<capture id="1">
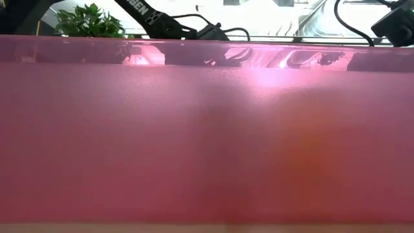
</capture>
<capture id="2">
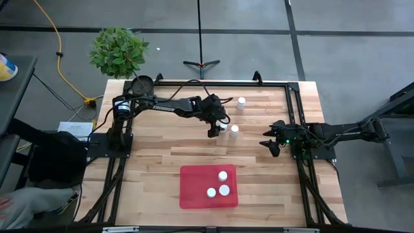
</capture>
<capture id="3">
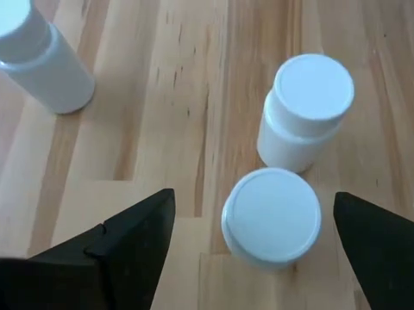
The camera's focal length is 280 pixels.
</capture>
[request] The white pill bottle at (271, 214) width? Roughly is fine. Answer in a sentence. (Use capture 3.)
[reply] That'd be about 4 centimetres.
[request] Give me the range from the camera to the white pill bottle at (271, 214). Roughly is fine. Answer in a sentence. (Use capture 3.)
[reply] That's 10 centimetres.
